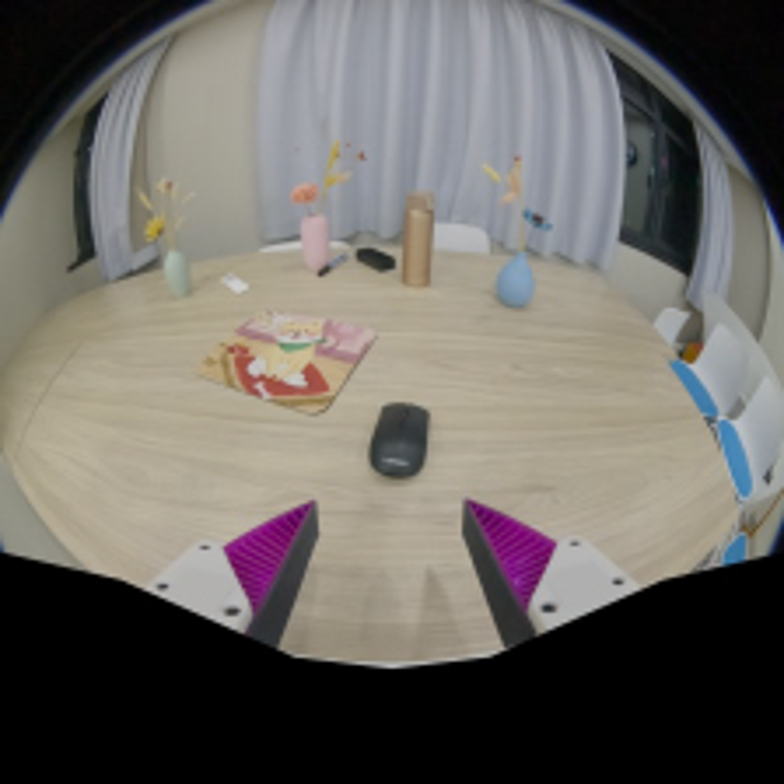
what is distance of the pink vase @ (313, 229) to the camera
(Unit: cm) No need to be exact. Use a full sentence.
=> The pink vase @ (313, 229) lies at roughly 64 cm from the camera.
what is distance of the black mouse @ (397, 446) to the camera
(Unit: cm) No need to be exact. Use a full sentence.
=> The black mouse @ (397, 446) lies at roughly 31 cm from the camera.
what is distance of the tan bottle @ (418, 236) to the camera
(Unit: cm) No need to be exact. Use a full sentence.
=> The tan bottle @ (418, 236) lies at roughly 58 cm from the camera.
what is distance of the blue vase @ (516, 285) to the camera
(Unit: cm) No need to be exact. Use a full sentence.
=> The blue vase @ (516, 285) lies at roughly 57 cm from the camera.
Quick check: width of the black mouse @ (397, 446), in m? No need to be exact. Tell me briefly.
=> The black mouse @ (397, 446) is approximately 0.05 m in width.
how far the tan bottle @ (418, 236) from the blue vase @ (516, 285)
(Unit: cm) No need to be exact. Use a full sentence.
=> The segment joining the tan bottle @ (418, 236) and the blue vase @ (516, 285) has a length of 23 cm.
